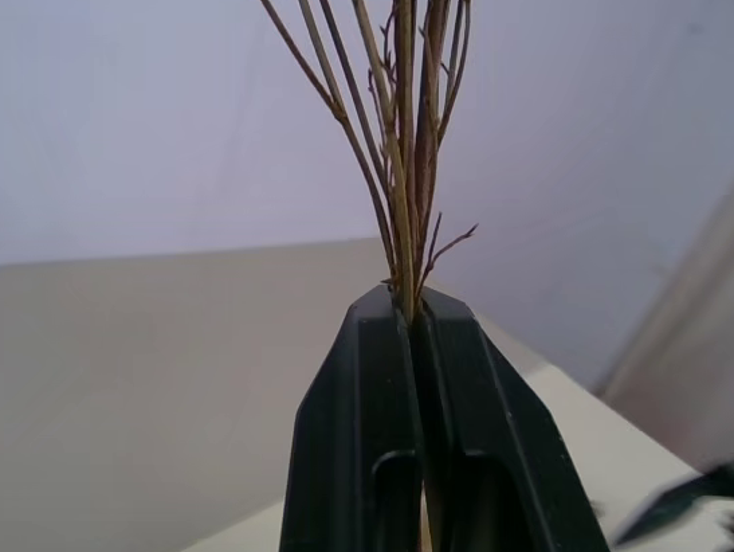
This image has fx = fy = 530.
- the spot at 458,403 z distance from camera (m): 0.07
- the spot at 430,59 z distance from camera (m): 0.08
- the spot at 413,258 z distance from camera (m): 0.09
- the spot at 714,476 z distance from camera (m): 0.29
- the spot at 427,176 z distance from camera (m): 0.09
